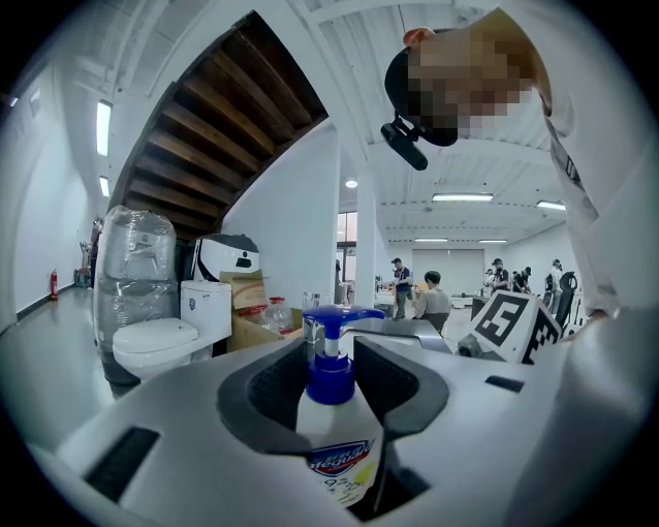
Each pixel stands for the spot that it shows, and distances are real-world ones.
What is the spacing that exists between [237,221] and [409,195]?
3.32 m

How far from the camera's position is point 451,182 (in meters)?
2.25

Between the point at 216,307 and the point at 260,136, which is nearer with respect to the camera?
the point at 216,307

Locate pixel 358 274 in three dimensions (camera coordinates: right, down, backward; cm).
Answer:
(38.8, 14.3, -202.0)

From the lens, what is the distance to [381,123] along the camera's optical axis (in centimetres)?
143.9

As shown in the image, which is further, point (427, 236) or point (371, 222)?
point (427, 236)

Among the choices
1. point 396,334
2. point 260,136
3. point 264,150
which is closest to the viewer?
point 396,334

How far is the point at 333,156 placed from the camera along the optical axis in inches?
54.16

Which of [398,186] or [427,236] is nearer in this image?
[398,186]

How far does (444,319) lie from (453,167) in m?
2.36

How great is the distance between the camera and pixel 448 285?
14.636ft

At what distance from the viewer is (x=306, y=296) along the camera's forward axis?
1.685 feet

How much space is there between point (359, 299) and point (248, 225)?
1.66 m

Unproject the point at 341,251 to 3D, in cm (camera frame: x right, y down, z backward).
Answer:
(39.5, -39.7, -513.3)

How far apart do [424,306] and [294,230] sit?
1.69 metres

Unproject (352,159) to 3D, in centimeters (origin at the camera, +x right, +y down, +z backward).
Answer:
(31.1, -139.9, -184.8)

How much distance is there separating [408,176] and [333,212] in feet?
6.76

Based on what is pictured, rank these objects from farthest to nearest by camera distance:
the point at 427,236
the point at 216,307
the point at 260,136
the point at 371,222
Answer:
1. the point at 427,236
2. the point at 371,222
3. the point at 260,136
4. the point at 216,307

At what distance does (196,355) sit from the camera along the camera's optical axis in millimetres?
683

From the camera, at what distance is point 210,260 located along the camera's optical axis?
41.29 inches

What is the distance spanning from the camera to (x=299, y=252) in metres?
1.38

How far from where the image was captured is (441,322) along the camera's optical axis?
64.14 inches

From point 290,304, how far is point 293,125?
188.5cm
